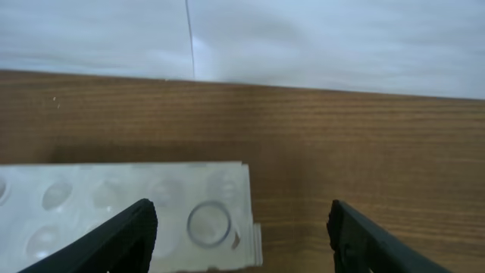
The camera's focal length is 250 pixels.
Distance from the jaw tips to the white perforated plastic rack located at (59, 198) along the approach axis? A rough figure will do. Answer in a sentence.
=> In the gripper's forward direction, the gap from the tips to the white perforated plastic rack measures 1 inch.
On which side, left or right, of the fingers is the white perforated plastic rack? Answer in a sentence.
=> Relative to the end effector, the white perforated plastic rack falls on the left.
